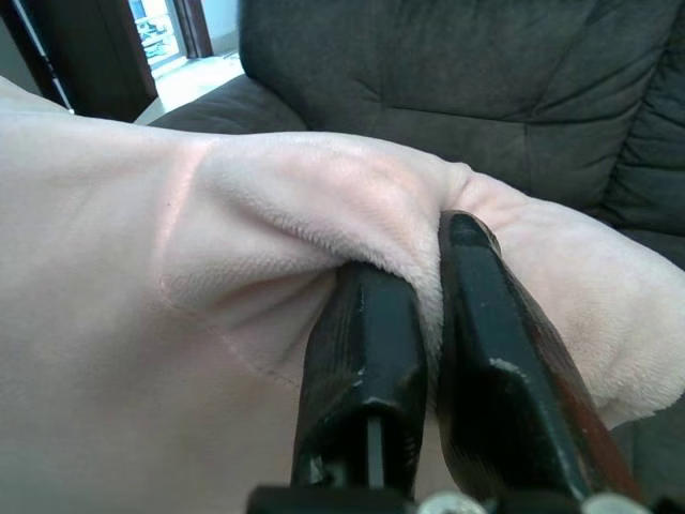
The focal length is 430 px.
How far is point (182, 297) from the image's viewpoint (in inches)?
3.42

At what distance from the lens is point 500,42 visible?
0.61 metres

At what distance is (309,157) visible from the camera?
3.10 inches

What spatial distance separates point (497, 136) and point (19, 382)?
660mm

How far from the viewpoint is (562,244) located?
0.307 feet

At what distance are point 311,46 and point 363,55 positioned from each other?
88 millimetres

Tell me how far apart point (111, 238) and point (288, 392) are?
0.05m

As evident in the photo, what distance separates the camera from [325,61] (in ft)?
2.27

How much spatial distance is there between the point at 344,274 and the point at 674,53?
710mm

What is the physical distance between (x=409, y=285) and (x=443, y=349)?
0.43 inches

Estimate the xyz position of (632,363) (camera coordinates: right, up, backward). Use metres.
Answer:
(0.051, -0.020, -0.075)

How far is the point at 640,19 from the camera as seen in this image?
56.5 centimetres

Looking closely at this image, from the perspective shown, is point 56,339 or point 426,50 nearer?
point 56,339

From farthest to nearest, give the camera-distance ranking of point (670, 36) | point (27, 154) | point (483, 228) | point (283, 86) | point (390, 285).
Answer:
point (283, 86), point (670, 36), point (27, 154), point (483, 228), point (390, 285)

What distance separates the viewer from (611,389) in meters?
0.07

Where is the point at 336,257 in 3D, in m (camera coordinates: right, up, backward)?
(-0.001, -0.002, -0.071)

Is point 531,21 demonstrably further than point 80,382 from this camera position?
Yes

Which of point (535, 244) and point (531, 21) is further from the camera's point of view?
point (531, 21)

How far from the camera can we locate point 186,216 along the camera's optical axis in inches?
3.49

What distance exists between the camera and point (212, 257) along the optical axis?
0.08 m

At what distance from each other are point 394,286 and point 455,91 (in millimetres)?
648

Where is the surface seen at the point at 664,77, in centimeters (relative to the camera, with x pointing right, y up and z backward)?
(43.3, 22.5, -57.6)

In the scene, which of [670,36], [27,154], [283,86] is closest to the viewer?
[27,154]
